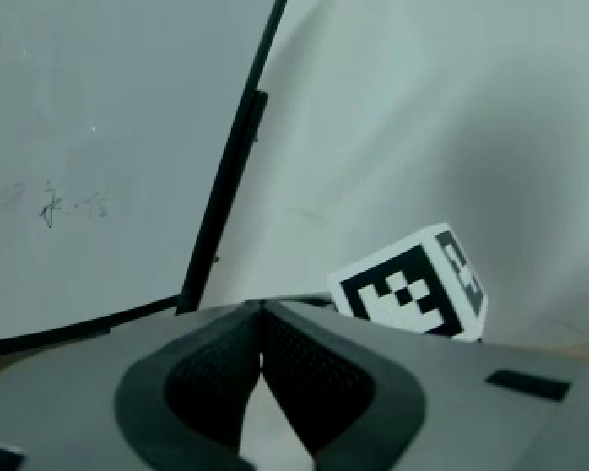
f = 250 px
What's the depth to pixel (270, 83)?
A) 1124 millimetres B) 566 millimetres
B

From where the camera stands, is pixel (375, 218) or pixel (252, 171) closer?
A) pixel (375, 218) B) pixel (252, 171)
A

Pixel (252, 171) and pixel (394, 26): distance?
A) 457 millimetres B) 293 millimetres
A

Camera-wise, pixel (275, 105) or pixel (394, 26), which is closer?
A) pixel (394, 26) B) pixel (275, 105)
A

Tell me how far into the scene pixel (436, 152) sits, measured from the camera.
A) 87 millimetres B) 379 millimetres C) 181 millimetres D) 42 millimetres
B

